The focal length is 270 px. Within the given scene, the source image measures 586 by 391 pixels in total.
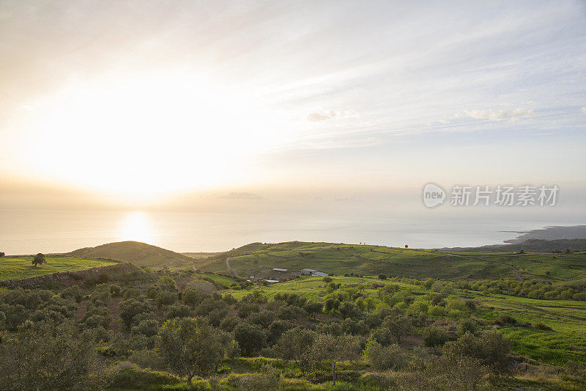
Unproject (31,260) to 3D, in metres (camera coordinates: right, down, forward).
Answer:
(-61.41, 15.29, 63.38)

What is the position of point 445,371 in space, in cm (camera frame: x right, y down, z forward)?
(860, 989, 1521)

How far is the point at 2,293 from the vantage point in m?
38.2

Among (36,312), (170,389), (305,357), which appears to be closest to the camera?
(170,389)

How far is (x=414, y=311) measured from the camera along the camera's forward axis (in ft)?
151

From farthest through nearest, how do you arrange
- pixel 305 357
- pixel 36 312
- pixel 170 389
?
pixel 36 312 → pixel 305 357 → pixel 170 389

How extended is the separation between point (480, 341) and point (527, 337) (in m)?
21.0

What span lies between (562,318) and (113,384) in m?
60.1

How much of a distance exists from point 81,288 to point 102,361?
38.5 m

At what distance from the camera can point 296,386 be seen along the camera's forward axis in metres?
18.7

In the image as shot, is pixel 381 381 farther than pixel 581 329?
No

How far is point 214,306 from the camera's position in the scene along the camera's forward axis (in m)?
42.3

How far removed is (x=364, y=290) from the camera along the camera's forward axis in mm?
61000

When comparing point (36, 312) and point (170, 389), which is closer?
point (170, 389)

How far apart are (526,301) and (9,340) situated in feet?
252

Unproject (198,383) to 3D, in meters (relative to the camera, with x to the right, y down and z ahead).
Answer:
(-6.54, 12.92, 18.62)

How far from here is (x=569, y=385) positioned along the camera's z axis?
19.2m

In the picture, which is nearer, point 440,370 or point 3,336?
point 440,370

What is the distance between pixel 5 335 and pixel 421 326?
45.7 metres

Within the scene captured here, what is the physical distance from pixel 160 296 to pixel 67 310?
42.3 feet

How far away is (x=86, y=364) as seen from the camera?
14.5 metres

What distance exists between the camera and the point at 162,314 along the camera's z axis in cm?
4272

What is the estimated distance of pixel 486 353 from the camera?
20.3 m
